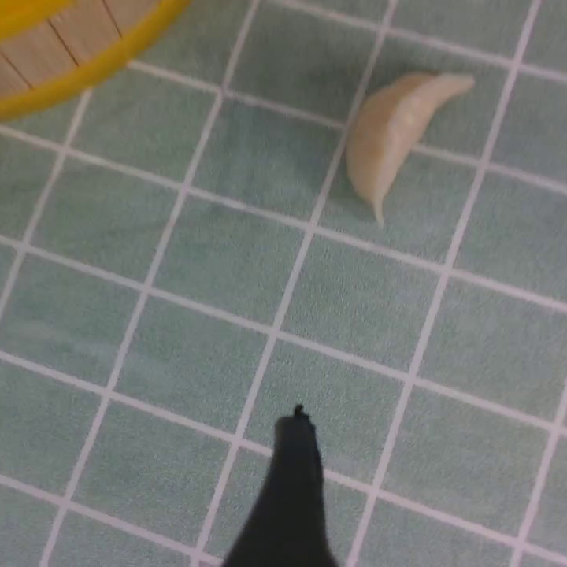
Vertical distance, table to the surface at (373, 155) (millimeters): 20
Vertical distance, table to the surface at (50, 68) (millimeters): 23
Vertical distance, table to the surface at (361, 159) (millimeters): 16
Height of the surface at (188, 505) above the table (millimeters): 0
